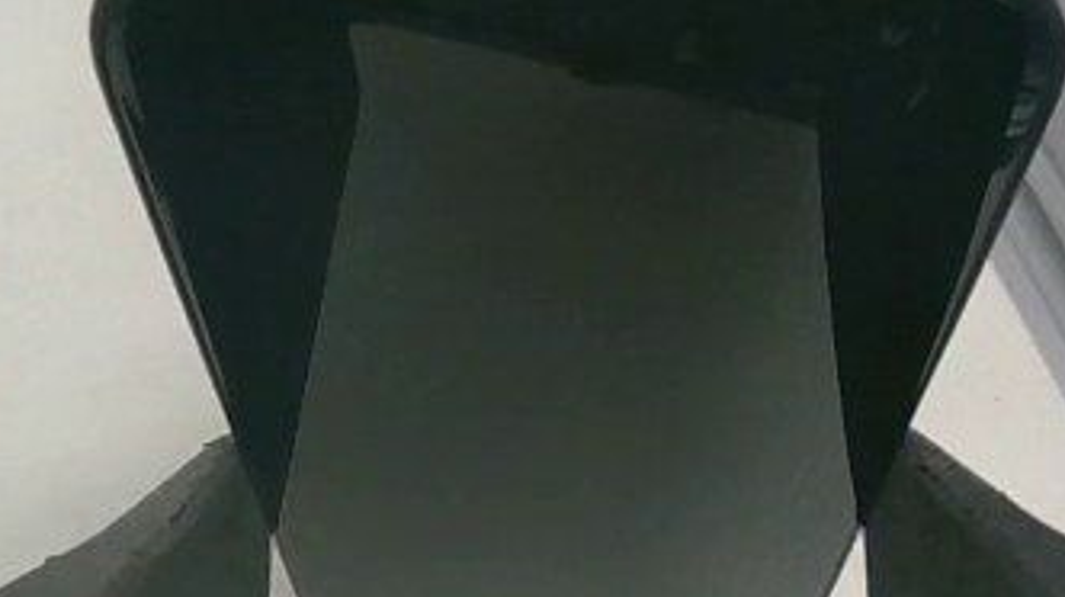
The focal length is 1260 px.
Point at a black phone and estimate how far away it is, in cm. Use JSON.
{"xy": [579, 210], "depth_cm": 10.0}
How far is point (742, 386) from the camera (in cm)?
12.2
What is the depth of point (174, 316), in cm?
29.7
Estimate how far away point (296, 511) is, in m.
0.143
